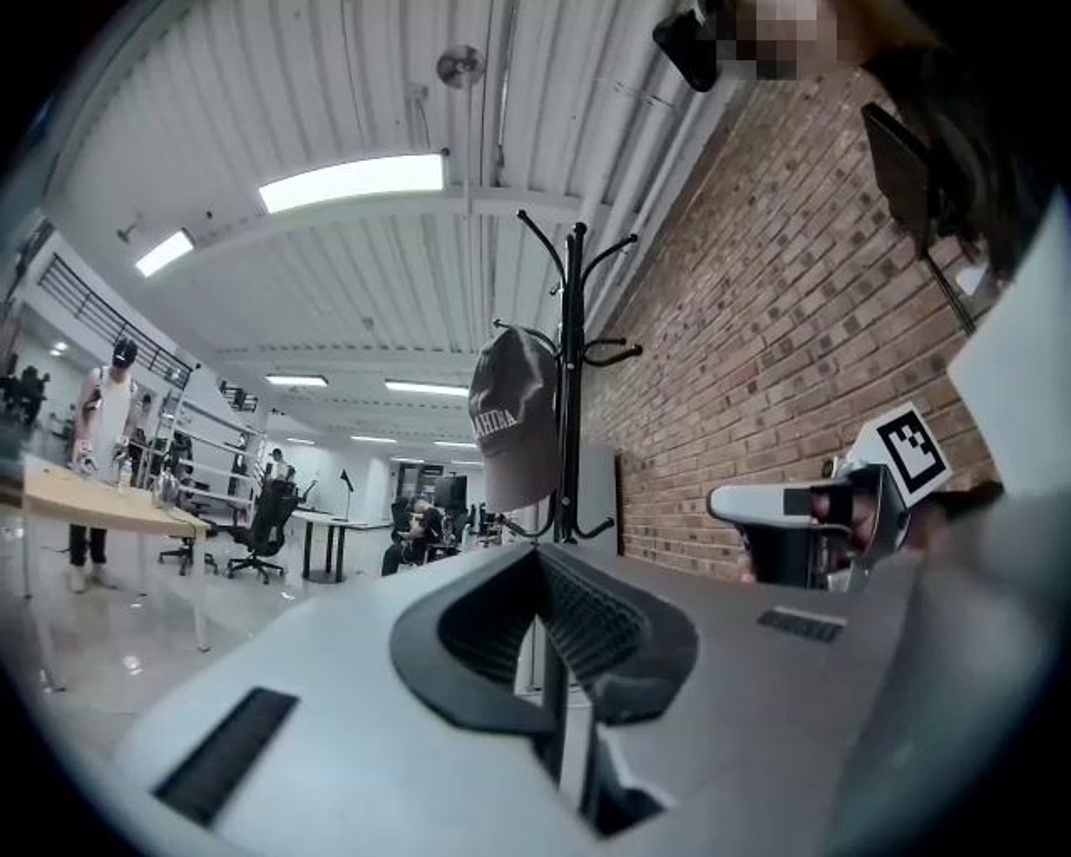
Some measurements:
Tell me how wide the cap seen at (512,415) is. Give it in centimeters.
11.7 centimeters

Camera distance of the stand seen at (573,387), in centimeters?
45.7 centimeters

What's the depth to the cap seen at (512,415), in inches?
12.6 inches

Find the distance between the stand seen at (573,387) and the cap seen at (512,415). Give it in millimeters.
178 millimeters

